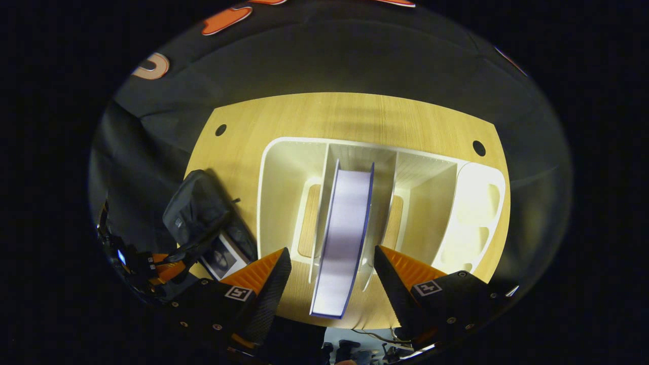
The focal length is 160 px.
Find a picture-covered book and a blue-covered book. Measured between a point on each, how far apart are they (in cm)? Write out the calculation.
Picture-covered book: pixel (220, 259), depth ≈ 33.2 cm
Blue-covered book: pixel (344, 227), depth ≈ 11.6 cm
Gap in the image plane ≈ 35.2 cm
Depth gap = 33.2 − 11.6 = 21.6 cm
Distance = √(gap in the image plane² + depth gap²) = √(35.2² + 21.6²) = 41.3 cm
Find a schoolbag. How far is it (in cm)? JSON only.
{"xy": [195, 208], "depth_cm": 34.5}
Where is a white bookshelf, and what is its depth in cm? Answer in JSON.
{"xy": [284, 202], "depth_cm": 28.1}
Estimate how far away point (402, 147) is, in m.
0.341
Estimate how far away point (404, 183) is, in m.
0.286
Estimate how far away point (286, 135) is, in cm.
41.0
